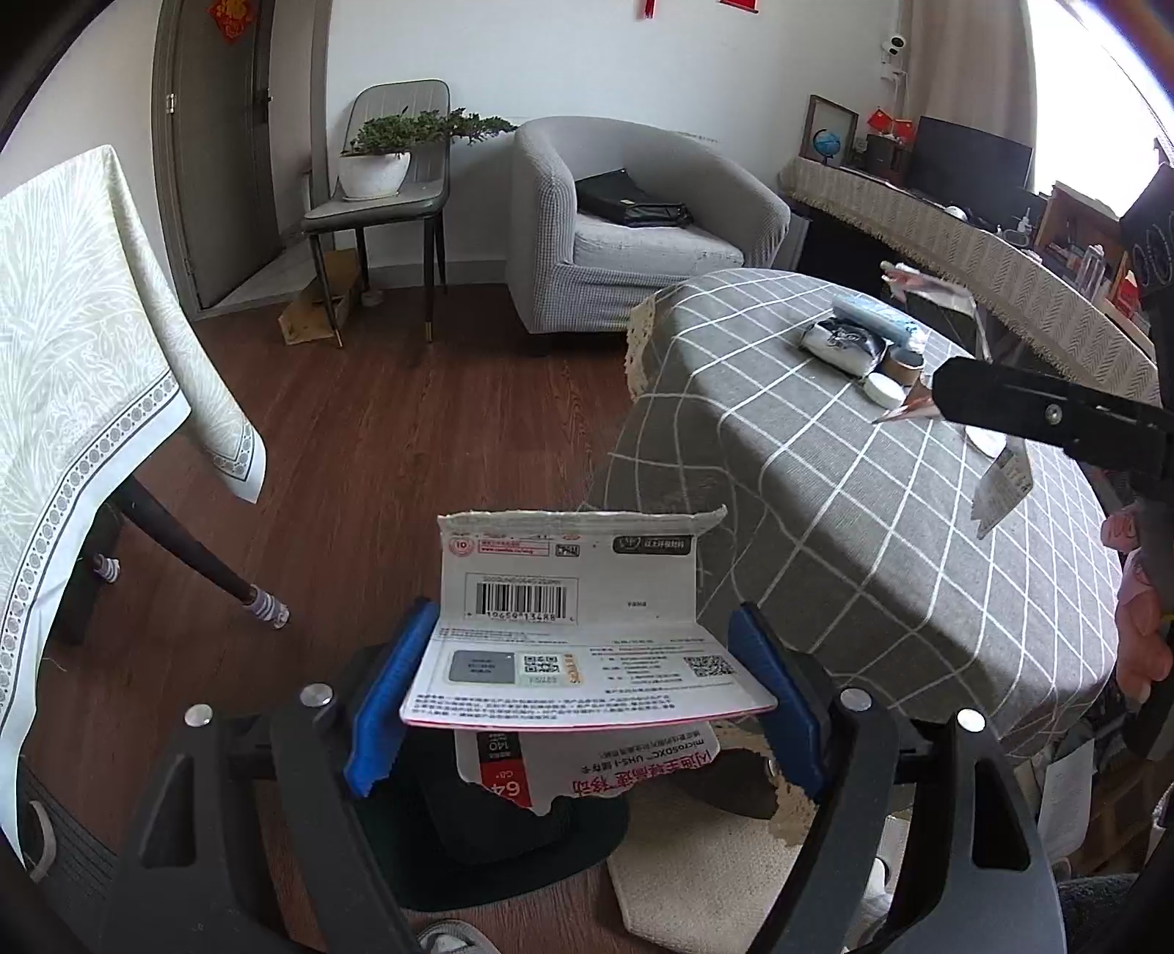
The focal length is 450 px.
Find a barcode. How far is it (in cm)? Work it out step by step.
Pixel: (522, 599)
Endpoints: (475, 599), (566, 602)
Size in the image = √((566 - 475)² + (602 - 599)²) = 91 px
True size ≈ 2.4 cm
Distance from the camera = focal length · true size / size in the image = 450 · 2.4 / 91 = 11.9 cm
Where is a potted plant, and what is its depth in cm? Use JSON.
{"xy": [382, 155], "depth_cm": 88.8}
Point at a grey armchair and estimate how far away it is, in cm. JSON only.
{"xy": [632, 228], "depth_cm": 105.9}
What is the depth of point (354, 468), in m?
0.867
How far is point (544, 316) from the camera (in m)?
1.068
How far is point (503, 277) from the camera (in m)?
1.568
